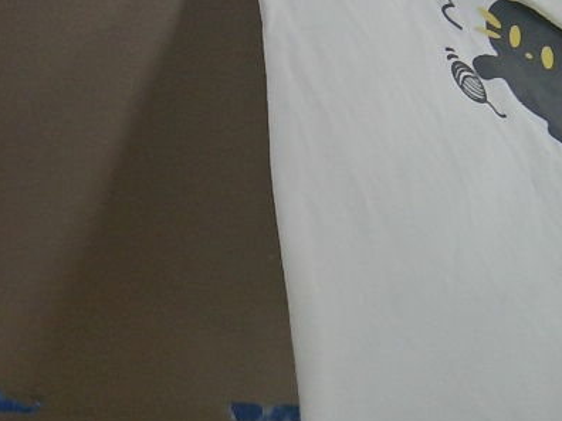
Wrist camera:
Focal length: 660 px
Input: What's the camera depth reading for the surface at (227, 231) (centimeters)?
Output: It's roughly 34.5 cm from the lens.
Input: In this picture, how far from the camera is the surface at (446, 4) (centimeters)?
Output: The depth is 37.6 cm.
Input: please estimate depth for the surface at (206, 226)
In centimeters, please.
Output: It's roughly 34.2 cm from the lens.
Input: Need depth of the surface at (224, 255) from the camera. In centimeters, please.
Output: Roughly 34.3 cm.
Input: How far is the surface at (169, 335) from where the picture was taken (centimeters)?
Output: 32.8 cm, roughly.
